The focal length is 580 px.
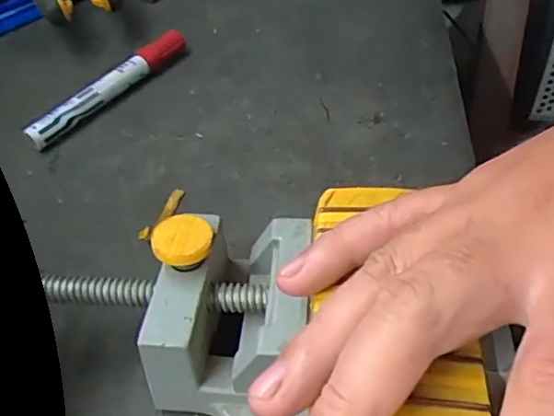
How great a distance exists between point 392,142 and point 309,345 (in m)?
0.203

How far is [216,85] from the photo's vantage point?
1.321ft

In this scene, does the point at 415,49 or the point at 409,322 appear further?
the point at 415,49

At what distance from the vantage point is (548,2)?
0.778m

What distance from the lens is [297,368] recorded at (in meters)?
0.172

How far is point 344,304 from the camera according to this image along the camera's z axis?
0.179m

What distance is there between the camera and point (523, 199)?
0.178m

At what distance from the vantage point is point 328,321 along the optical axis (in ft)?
0.585

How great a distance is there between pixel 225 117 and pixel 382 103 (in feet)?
0.334

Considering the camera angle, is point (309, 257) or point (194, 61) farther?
point (194, 61)

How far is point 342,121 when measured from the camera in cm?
36.6

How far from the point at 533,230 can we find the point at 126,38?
36.3cm

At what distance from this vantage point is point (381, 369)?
154 mm

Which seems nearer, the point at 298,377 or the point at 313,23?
the point at 298,377

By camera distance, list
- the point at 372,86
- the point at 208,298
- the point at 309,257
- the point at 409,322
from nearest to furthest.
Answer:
the point at 409,322 < the point at 309,257 < the point at 208,298 < the point at 372,86

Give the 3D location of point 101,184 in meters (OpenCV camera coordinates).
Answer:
(-0.102, -0.014, 0.339)

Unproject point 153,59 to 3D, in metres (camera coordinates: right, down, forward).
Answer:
(-0.086, -0.103, 0.404)

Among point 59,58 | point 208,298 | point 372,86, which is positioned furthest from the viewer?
point 59,58

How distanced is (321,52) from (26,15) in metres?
0.239

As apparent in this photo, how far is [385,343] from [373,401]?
0.050ft

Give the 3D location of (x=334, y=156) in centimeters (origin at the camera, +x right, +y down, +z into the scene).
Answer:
(3.4, -3.1, 34.4)

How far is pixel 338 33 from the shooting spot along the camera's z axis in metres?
0.434

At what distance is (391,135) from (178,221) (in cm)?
17.2
